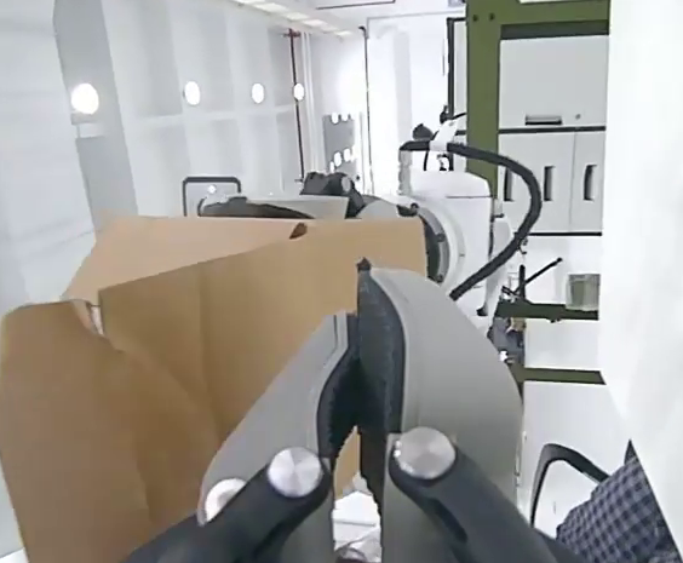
From where this photo was taken, how far away is the spot at x=426, y=17? Tell me briefly.
Answer: Close to 657.8 centimeters.
the depth at the spot at x=493, y=398? Tell me briefly.
Answer: About 9.4 centimeters.
How far is the spot at x=493, y=398 away from the spot at x=288, y=520? Tell me briefly.
Answer: That's roughly 3.8 centimeters.
Determine the additional camera distance of the spot at x=624, y=199 over the spot at x=495, y=530. Tell me briefly.
Answer: 48.2 centimeters.
I need to know: is the spot at x=361, y=87 nearer the camera than the spot at x=288, y=520 is? (Y/N)
Answer: N
